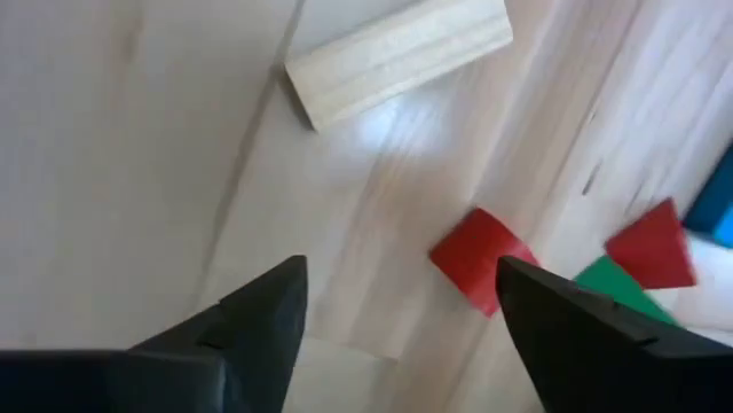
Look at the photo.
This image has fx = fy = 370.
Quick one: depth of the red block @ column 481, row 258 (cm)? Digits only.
14.4
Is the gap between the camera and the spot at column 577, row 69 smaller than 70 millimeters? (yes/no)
no
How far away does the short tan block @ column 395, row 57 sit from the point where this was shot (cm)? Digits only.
12.0
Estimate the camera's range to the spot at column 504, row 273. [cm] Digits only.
10.3
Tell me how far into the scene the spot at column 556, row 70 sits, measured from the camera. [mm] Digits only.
147
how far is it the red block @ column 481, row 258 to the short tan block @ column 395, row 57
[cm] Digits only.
8.0
